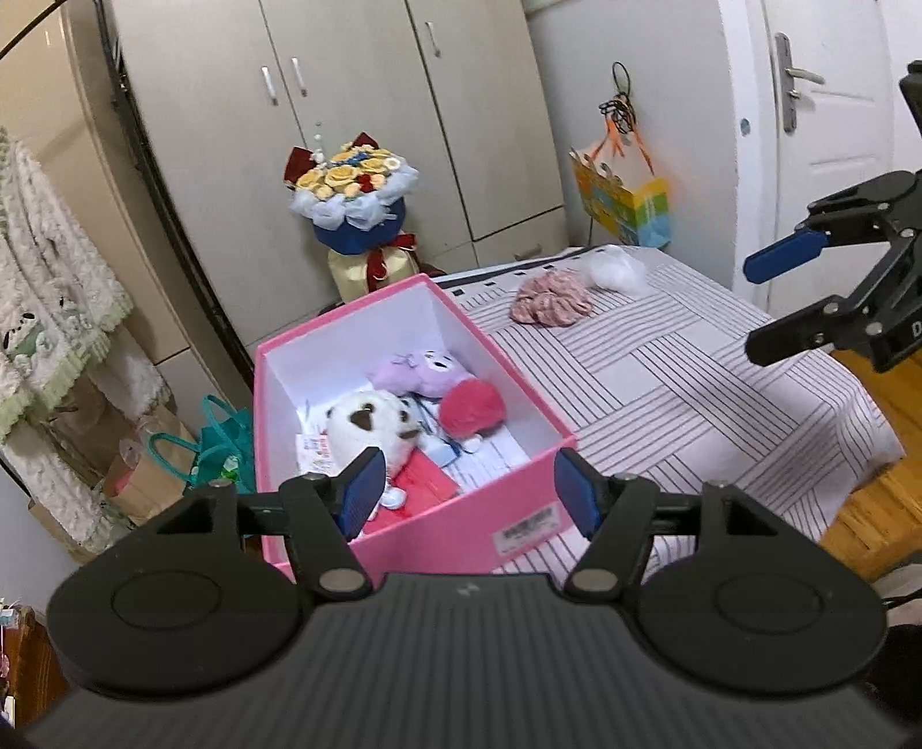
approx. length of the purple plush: 9.6 centimeters.
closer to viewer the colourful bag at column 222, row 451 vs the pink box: The pink box.
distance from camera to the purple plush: 42.9 centimeters.
